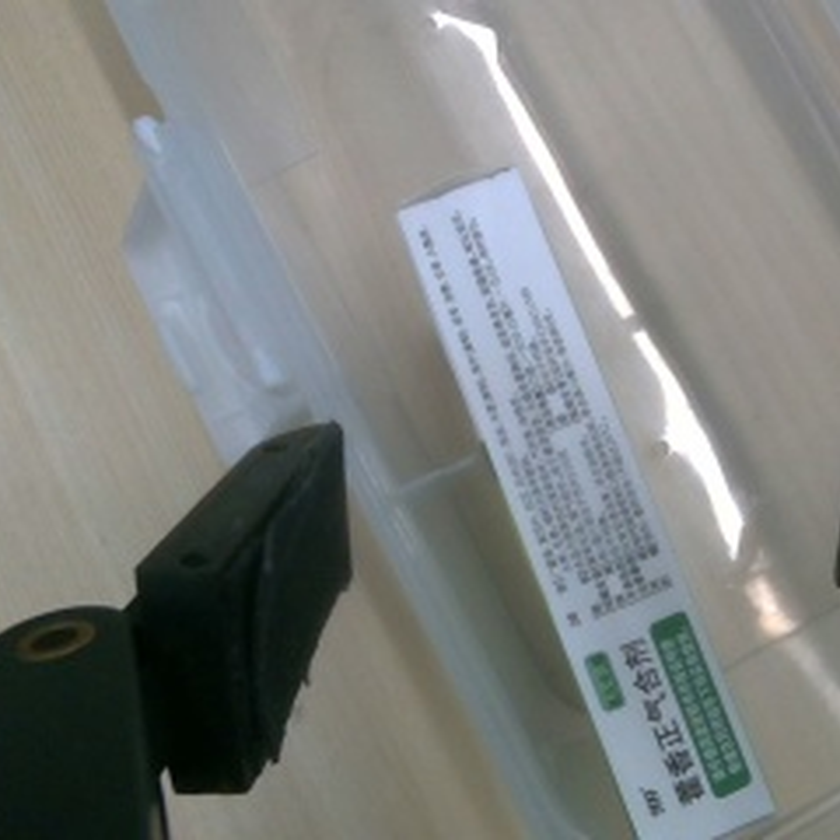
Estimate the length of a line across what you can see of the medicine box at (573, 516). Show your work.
True span ≈ 2.6 cm
Endpoints: (522, 537), (642, 490)
Span in pixels = √((642 − 522)² + (537 − 490)²) = 129 px
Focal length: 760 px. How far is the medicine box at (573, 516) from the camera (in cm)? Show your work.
Distance = focal length × true span ÷ span in pixels = 760 × 2.6 ÷ 129 = 15.3 cm
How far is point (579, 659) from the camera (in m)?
0.15
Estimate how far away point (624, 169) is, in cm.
26.1
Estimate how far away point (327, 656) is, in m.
0.24
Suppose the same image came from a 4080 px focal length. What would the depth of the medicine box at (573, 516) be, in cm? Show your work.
Distance = focal length × true span ÷ span in pixels = 4080 × 2.6 ÷ 129 = 82.2 cm
